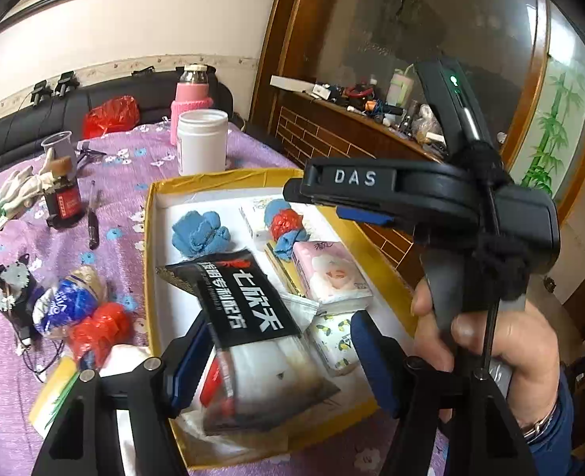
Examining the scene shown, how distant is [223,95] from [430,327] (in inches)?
64.14

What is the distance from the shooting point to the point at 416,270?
2.763 feet

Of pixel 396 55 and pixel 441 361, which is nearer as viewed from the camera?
pixel 441 361

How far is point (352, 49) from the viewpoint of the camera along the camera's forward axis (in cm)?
96.9

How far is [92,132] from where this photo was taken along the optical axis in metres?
0.767

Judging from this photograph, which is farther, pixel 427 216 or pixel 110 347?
pixel 110 347

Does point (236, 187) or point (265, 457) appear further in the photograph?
point (236, 187)

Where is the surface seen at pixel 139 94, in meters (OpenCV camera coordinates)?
(-0.861, -0.839, 1.012)

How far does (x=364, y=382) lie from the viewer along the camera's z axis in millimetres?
182

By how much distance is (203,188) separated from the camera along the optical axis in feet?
1.050

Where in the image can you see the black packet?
(246, 301)

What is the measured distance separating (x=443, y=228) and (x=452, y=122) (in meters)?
0.053

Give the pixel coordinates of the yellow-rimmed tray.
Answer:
[149,238]

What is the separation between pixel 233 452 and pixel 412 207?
18.5 cm

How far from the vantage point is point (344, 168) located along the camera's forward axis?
0.353ft

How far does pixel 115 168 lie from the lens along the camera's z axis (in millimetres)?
363

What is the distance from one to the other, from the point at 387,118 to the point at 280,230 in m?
0.875

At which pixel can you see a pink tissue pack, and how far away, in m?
[331,271], 0.212 m

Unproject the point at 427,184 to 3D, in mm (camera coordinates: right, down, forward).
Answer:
(52, -21, 82)

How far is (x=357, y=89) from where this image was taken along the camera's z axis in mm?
914
